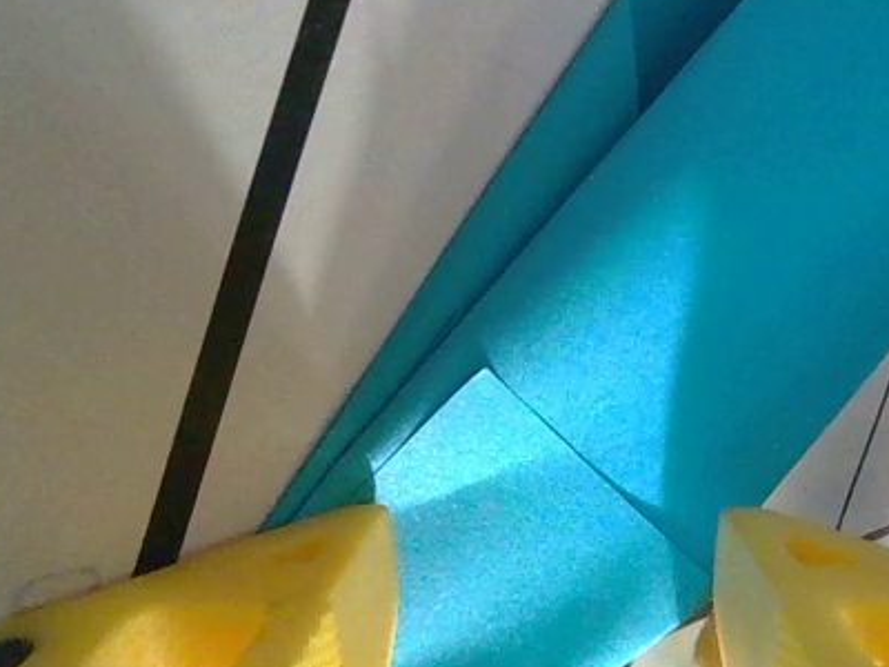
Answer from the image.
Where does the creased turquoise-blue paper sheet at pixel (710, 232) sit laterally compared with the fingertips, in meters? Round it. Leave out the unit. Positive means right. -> 0.02
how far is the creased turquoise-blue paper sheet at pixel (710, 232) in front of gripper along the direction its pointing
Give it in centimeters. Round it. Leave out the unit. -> 3
